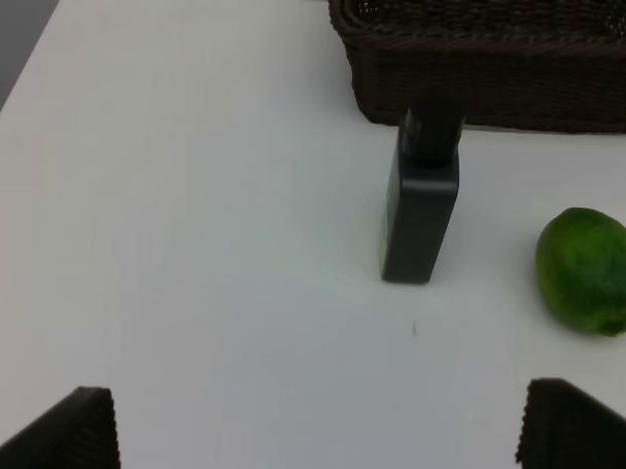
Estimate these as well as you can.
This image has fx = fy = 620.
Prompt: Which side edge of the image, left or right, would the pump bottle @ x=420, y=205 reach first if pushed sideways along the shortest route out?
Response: Right

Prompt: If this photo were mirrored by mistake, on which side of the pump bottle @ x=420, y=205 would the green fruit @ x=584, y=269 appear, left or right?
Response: Left

